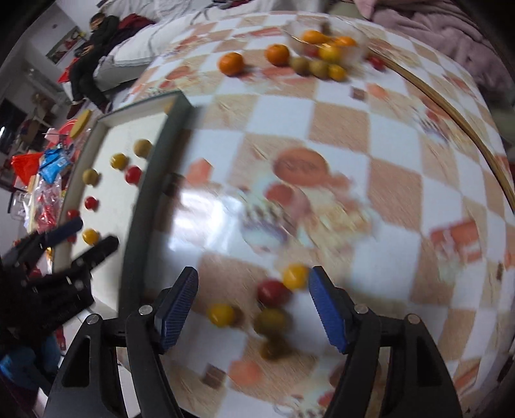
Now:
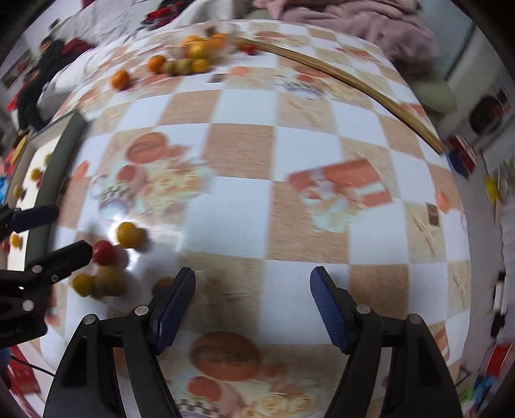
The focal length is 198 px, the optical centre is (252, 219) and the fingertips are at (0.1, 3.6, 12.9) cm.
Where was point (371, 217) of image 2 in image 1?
[468, 271]
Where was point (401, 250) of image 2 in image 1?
[477, 299]
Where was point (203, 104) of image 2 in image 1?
[355, 127]
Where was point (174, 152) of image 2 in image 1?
[337, 183]
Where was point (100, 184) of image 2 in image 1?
[239, 198]
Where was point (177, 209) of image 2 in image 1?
[348, 252]
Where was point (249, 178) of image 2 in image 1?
[407, 230]
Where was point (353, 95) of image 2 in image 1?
[467, 143]
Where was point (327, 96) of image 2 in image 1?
[451, 144]
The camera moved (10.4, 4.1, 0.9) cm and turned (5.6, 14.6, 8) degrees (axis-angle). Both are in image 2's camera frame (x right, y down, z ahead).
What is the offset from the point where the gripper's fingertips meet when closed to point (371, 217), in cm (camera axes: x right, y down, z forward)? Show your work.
Same point in image 1: (468, 271)
Lens distortion: too large to triangulate
Depth ≈ 15.0 cm
Right of the camera ≈ 10.3 cm
Down from the camera ≈ -0.2 cm
From the fingertips = (right, down, depth) − fingertips = (10.3, -0.2, 15.0) − (0.1, 3.6, 12.9) = (10.2, -3.8, 2.1) cm
Between the fingers? no
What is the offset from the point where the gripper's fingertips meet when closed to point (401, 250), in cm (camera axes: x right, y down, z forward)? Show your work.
Same point in image 1: (477, 299)
Lens distortion: too large to triangulate
Depth ≈ 13.9 cm
Right of the camera ≈ 13.3 cm
Down from the camera ≈ 2.8 cm
From the fingertips = (right, down, depth) − fingertips = (13.3, 2.8, 13.9) − (0.1, 3.6, 12.9) = (13.2, -0.8, 1.0) cm
Between the fingers? no
